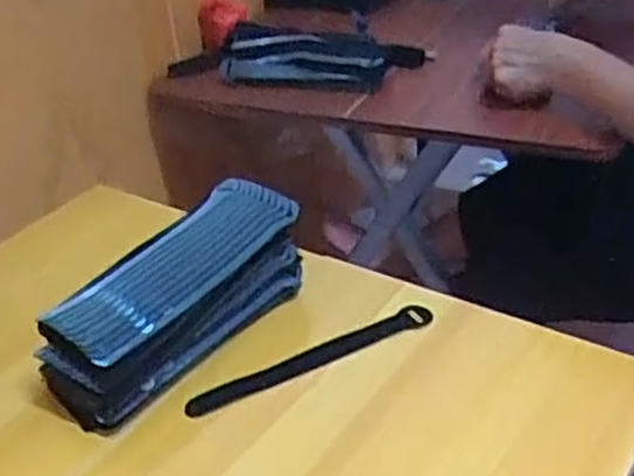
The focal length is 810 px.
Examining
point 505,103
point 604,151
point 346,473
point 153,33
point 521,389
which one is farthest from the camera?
point 153,33

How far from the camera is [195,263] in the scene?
1.945 ft

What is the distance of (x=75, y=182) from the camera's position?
94.5cm

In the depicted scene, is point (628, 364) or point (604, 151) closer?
point (628, 364)

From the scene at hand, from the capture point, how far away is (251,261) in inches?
24.05

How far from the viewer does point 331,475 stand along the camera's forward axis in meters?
0.504

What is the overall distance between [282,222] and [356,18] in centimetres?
61.6

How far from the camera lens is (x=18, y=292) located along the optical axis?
2.349 ft

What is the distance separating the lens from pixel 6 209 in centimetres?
89.3

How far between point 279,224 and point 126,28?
1.682ft

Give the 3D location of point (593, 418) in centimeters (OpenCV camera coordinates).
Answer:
(18.4, 12.0, 53.6)

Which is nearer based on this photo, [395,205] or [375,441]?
[375,441]

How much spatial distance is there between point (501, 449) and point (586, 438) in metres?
0.056

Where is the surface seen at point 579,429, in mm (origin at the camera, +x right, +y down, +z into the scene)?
(172, 126, 530)

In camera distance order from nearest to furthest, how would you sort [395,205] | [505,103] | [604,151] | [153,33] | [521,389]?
1. [521,389]
2. [604,151]
3. [505,103]
4. [153,33]
5. [395,205]

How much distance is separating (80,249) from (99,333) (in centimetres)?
23.3

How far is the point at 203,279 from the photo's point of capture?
58.0 cm

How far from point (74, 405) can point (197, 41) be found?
0.633 metres

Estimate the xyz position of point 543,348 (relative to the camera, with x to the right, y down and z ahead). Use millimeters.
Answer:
(163, 79, 580)

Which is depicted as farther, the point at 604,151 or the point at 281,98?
the point at 281,98

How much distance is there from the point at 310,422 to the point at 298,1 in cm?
87.3

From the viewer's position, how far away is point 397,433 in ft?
1.730

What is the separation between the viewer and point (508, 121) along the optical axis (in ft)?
2.861
